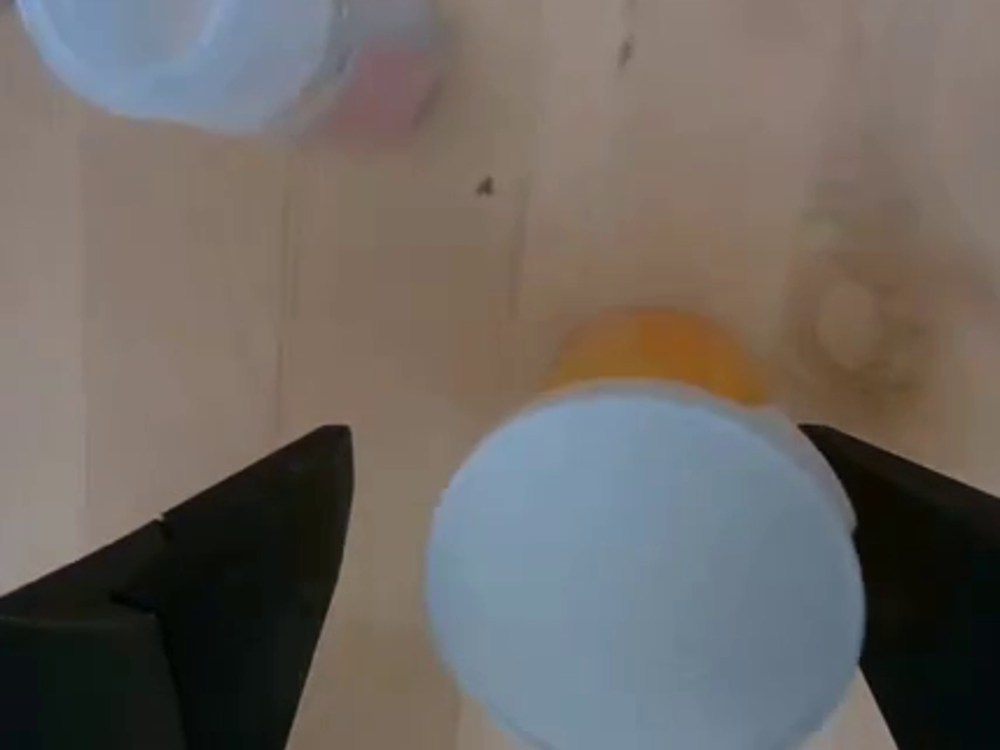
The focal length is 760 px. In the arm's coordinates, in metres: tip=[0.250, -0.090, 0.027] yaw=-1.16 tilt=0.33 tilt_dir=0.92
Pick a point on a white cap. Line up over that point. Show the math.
White cap: pixel (643, 566)
Going straight down, the gripper lands at: (562, 469)
Error right in the picture ~ 0.010 m
Error up in the picture ~ -0.002 m
Picture right, in the arm's axes = (cos(yaw), sin(yaw)) = (cos(-1.16), sin(-1.16)) = (0.399, -0.917)
Picture up, in the arm's axes = (-sin(yaw), cos(yaw)) = (0.917, 0.399)
Move = error right * picture right + error up * picture up = 0.010 * (0.399, -0.917) + (-0.002) * (0.917, 0.399) = (0.002, -0.010) m
New position = tip + move = (0.250, -0.090) + (0.002, -0.010) = (0.252, -0.100) m
Length of the move = sqrt(0.002**2 + (-0.010)**2) = 0.010 m
Lined up before the move (within 0.02 m)? 0.010 < 0.02, so yes
